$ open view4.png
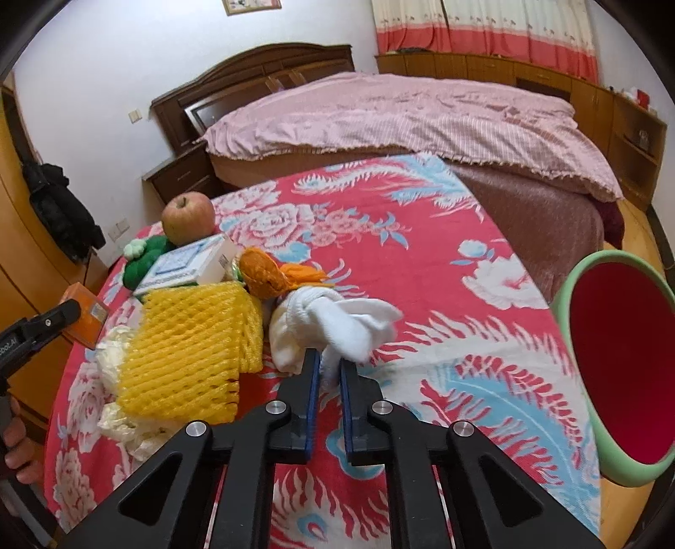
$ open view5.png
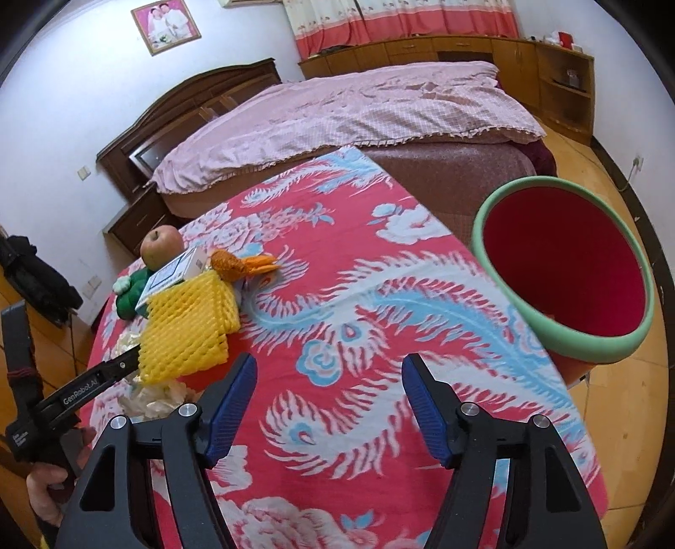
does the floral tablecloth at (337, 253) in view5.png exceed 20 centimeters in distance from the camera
yep
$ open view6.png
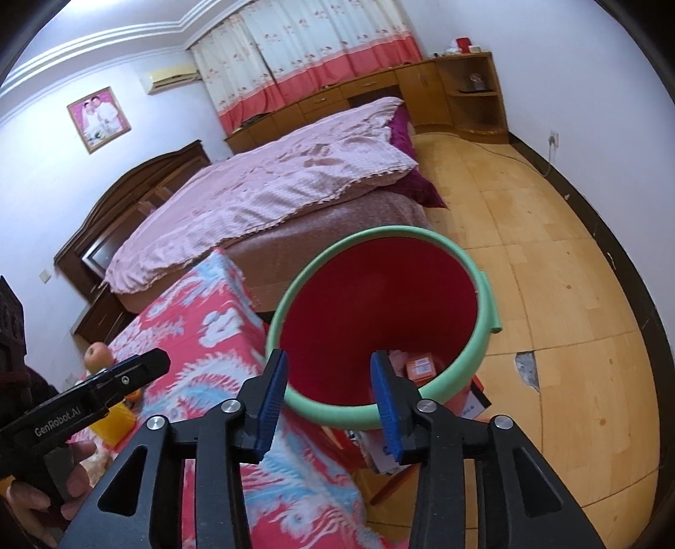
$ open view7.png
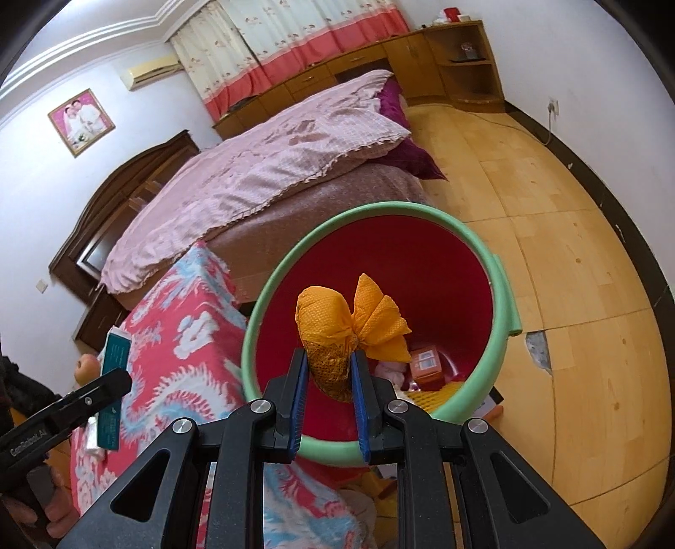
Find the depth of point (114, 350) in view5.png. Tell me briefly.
Looks like 28.0 centimeters.
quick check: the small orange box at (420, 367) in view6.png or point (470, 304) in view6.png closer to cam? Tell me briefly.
That would be point (470, 304) in view6.png.
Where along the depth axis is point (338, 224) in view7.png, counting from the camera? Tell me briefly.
Roughly 28.6 centimeters from the viewpoint.
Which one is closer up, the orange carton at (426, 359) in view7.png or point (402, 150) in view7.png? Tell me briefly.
The orange carton at (426, 359) in view7.png is closest.
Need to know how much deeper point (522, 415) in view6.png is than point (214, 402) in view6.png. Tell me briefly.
Around 26.3 centimeters deeper.
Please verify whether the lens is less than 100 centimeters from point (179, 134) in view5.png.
nope
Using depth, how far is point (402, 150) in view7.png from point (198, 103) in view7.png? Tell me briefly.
I'd say 338.8 centimeters.
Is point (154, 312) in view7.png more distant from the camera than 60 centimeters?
nope
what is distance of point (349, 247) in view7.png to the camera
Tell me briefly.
It's 30.1 centimeters away.
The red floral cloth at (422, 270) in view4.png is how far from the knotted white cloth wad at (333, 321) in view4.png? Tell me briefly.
My estimate is 9.9 centimeters.
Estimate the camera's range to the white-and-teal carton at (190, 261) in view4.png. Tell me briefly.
About 16.4 centimeters from the camera.
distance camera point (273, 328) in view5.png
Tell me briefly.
21.1 centimeters or so.
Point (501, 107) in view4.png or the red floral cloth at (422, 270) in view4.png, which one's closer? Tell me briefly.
The nearer one is the red floral cloth at (422, 270) in view4.png.
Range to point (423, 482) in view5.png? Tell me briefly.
I'd say 10.8 centimeters.
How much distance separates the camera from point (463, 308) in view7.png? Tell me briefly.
It's 27.4 centimeters away.
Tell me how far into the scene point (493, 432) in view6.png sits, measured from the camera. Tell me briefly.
It's about 6.0 centimeters away.
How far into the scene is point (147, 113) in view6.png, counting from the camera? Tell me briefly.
Depth: 177.5 centimeters.
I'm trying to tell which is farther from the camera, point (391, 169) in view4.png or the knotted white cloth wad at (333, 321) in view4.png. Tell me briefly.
Point (391, 169) in view4.png sits farther back.
